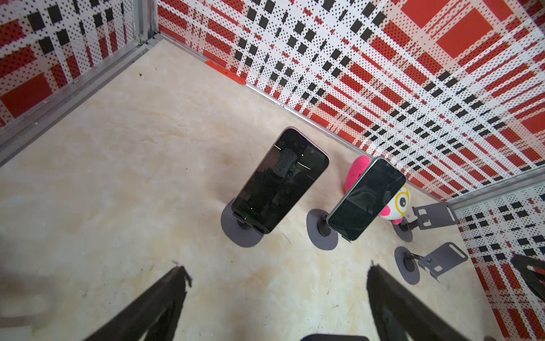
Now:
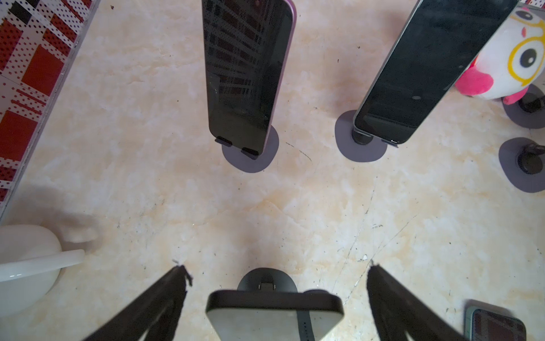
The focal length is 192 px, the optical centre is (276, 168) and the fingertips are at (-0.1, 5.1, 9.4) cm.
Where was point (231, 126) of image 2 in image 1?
[253, 207]
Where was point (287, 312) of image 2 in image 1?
out of view
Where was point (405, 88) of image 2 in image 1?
[359, 206]
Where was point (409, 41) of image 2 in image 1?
[363, 181]
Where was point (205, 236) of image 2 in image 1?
[192, 312]
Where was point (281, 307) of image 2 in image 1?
out of view
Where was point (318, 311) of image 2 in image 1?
out of view
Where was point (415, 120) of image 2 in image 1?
[363, 225]
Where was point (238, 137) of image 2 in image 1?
[252, 216]
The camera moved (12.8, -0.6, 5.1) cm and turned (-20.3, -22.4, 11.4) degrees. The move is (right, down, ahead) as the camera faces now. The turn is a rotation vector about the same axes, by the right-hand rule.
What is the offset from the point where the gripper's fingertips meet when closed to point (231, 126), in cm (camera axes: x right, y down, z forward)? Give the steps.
In image 1: (253, 207)
Lens distortion: small
Without the rotation = (253, 207) rotated by (20.3, 22.4, -11.4) degrees = (331, 134)
Disparity in x = 331 − 231 = 100 px
Pixels from centre = 331 − 276 = 55 px
Depth = (focal length × move right − pixels from centre × move ahead) ÷ disparity = (192 × 12.8 − 55 × 5.1) ÷ 100 = (2457.6 − 280.5) ÷ 100 = 2177.1 ÷ 100 = 21.8 cm
Right of the camera ≈ -5.1 cm
Down from the camera ≈ -4.4 cm
From the fingertips = (right, down, depth) − fingertips = (-5.1, -4.4, 21.8) − (-0.1, 5.1, 9.4) = (-5.0, -9.5, 12.4) cm
Between the fingers? no
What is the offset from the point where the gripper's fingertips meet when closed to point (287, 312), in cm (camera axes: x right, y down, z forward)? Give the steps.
In image 1: out of view, so can't triangulate
Depth by eye ≈ 9.1 cm
Right of the camera ≈ 0.5 cm
Down from the camera ≈ 6.4 cm
From the fingertips = (right, down, depth) − fingertips = (0.5, 6.4, 9.1) − (-0.1, 5.1, 9.4) = (0.6, 1.3, -0.3) cm
Between the fingers? maybe
